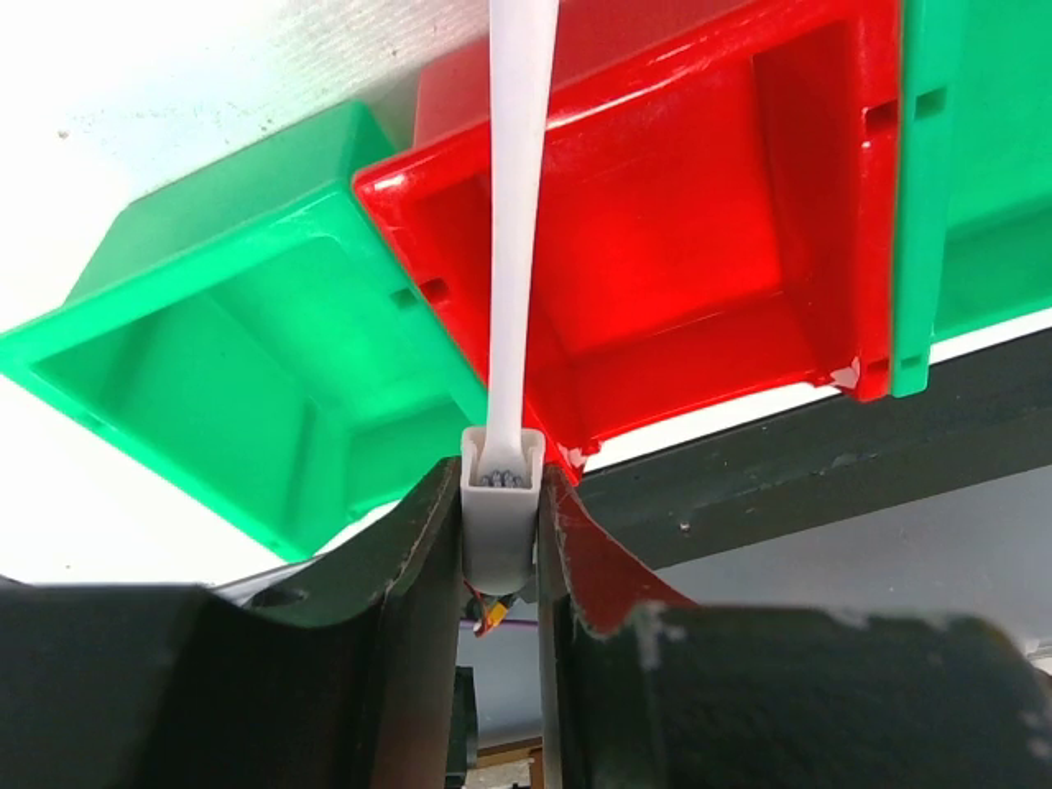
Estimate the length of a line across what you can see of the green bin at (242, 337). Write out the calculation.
Physical size: about 16.1 cm
Opposite edges: (153, 194), (367, 511)
Apparent size = sqrt((367 - 153)^2 + (511 - 194)^2) = 382 px
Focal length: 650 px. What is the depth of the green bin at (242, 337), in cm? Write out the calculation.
Depth = focal length * physical size / apparent size = 650 * 16.1 / 382 = 27.4 cm
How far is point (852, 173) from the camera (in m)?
0.156
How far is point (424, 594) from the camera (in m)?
0.075
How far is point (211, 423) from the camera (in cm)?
24.1
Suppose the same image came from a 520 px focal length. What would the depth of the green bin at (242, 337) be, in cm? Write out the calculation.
Depth = focal length * physical size / apparent size = 520 * 16.1 / 382 = 21.9 cm
